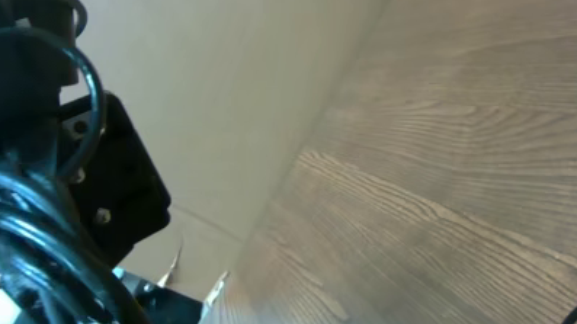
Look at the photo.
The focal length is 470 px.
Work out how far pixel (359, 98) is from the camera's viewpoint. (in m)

0.854 m

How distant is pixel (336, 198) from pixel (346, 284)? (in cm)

17.8 cm

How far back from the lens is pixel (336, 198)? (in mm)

726 mm

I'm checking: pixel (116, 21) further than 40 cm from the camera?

yes

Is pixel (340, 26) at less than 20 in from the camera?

no

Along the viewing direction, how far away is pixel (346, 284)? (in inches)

22.7 in

